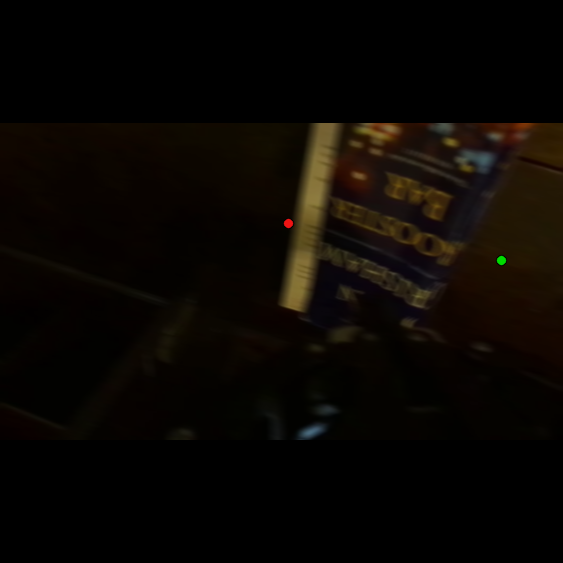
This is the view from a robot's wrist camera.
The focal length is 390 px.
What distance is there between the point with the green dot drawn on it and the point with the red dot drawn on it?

about 14.8 cm

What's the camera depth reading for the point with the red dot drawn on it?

about 29.0 cm

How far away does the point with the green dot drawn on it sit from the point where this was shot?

about 25.3 cm

